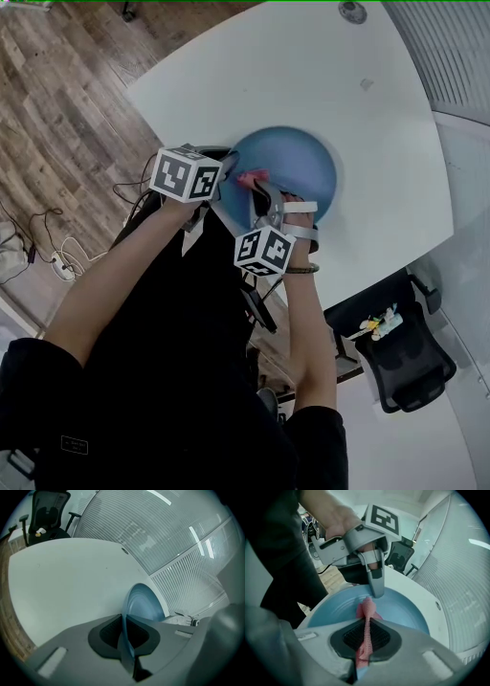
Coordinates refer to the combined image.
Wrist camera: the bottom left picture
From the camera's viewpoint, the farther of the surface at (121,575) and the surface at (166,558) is the surface at (166,558).
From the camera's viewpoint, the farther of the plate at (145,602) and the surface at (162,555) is the surface at (162,555).
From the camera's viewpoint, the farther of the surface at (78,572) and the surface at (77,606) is the surface at (78,572).
